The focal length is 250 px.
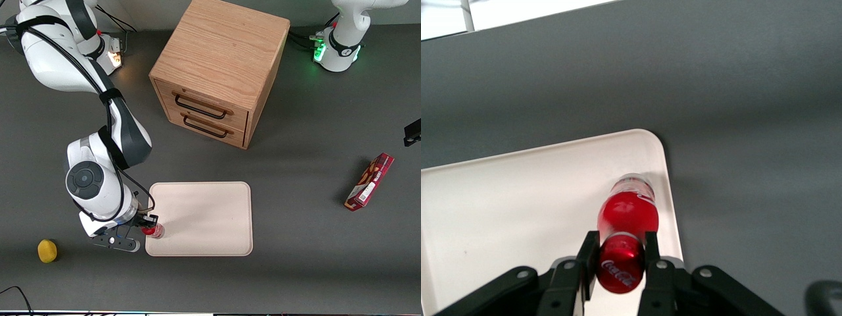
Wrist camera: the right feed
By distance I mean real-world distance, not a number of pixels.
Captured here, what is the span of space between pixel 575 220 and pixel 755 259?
25.2 cm

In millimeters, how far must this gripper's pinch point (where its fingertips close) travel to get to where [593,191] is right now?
198

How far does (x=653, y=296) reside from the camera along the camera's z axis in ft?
0.269

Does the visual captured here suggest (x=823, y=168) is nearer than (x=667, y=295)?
No

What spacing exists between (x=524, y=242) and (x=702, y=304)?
32.1cm

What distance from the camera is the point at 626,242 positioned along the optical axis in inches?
5.34

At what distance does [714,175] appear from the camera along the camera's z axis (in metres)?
0.340

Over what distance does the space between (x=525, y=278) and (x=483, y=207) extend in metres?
0.305

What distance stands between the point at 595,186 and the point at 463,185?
188mm

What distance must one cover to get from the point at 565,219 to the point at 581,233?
30 mm

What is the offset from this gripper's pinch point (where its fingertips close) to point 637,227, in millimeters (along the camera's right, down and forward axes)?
(12, -6, 20)

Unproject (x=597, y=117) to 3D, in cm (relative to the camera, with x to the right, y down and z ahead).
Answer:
(-5.0, -5.5, 34.6)

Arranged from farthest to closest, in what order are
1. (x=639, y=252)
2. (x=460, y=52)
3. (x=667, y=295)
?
1. (x=460, y=52)
2. (x=639, y=252)
3. (x=667, y=295)

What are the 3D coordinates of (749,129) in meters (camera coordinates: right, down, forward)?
(0.154, -0.039, 0.337)

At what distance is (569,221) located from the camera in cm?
34.9

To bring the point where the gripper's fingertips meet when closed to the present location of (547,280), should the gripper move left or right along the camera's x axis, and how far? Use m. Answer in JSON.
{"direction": "left", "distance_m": 0.026}

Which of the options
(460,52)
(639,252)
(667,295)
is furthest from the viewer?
(460,52)

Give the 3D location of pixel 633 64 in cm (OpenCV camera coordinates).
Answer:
(-0.1, -12.6, 34.2)

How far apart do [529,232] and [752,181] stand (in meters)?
0.313

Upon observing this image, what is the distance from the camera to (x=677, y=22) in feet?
1.109

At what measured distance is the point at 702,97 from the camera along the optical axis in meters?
0.339

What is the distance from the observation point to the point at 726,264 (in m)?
0.342

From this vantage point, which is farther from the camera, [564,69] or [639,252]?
[564,69]

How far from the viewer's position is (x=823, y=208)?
0.335m

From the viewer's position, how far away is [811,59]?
13.04 inches

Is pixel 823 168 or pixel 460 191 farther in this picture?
pixel 460 191

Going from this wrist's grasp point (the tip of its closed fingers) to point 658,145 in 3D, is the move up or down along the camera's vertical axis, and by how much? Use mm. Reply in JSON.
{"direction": "up", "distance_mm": 70}
